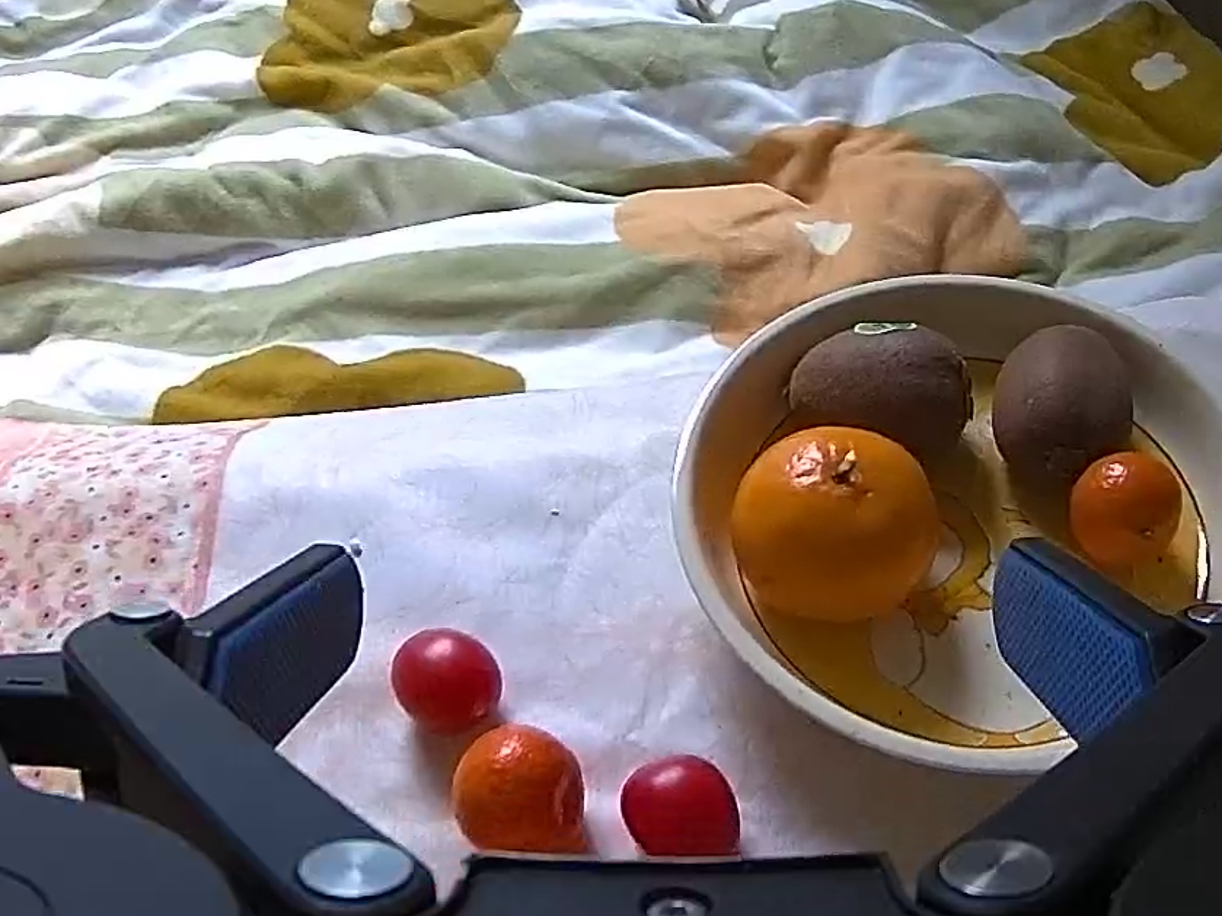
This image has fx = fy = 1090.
**Estimate how far from the lens the flowered quilt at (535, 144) is. Measure in metres. No need to be exact. Digits only.**
0.85

**What's the grasp width for the large orange at (835, 519) in metres? No need to be exact. Digits only.**
0.06

**As seen in the photo, which lies farther from the camera: the bowl or the white cloth?**
white cloth

**Camera-to-large orange at (835, 519) range in metres? No need to be exact. Digits only.**
0.30

